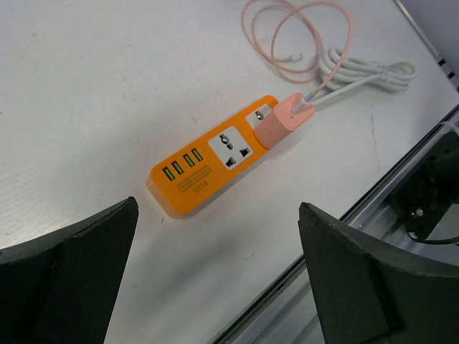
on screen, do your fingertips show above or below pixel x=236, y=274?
above
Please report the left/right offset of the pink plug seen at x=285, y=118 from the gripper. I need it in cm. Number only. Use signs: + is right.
5.3
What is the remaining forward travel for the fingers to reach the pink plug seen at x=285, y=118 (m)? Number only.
0.111
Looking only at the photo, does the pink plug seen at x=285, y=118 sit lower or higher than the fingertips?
higher
